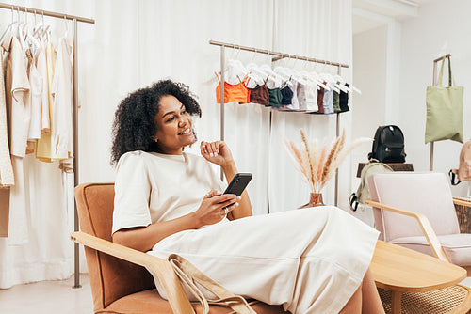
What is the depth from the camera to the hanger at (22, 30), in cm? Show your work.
Edges: (20, 10), (24, 50)
Actual span parallel to the image plane ≈ 23.6 cm
Span in the image = √((24 - 20)² + (50 - 10)²) = 40 px
Focal length ≈ 390 px
Distance = focal length · actual span / span in the image = 390 · 23.6 / 40 = 230.1 cm
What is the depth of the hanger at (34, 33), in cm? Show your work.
Edges: (30, 9), (30, 56)
Actual span parallel to the image plane ≈ 28.6 cm
Span in the image = 56 - 9 = 47 px
Distance = focal length · actual span / span in the image = 390 · 28.6 / 47 = 237.3 cm
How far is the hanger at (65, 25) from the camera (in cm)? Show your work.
Edges: (65, 14), (65, 37)
Actual span parallel to the image plane ≈ 15.1 cm
Span in the image = 37 - 14 = 23 px
Distance = focal length · actual span / span in the image = 390 · 15.1 / 23 = 256.0 cm
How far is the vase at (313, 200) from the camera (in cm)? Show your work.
Edges: (299, 207), (324, 204)
Actual span parallel to the image plane ≈ 10.6 cm
Span in the image = √((324 - 299)² + (207 - 204)²) = 25 px
Distance = focal length · actual span / span in the image = 390 · 10.6 / 25 = 165.4 cm
